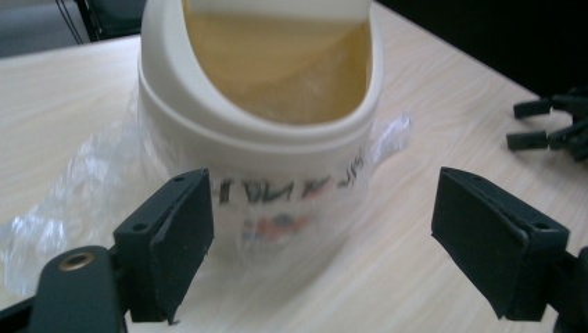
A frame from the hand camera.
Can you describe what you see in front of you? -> A white, rounded object with a large cut-out opening and dark lettering on its front stands on a light wood-grain table. Crinkled clear plastic lies around it, and my two dark gripper fingers are in the foreground. Some black parts can be seen at the right edge.
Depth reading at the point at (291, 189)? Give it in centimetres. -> 15.6
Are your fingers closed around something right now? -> No, my fingers are open and not holding anything.
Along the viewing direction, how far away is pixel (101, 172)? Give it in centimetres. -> 21.8
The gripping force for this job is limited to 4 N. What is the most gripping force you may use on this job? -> I may use at most 4 N of gripping force.
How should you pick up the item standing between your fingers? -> Gently, gripping its sides without crushing it.
